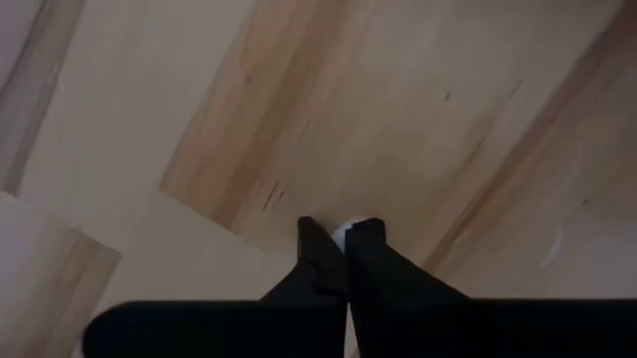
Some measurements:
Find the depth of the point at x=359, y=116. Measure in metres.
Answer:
0.099
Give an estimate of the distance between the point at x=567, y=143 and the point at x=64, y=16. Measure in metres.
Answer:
0.157
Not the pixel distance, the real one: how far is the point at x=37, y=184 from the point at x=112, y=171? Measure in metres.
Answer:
0.026
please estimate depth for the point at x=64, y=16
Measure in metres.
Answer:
0.093
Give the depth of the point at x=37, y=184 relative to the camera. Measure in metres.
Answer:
0.105
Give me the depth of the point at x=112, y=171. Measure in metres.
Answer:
0.104
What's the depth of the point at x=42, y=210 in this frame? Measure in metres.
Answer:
0.107
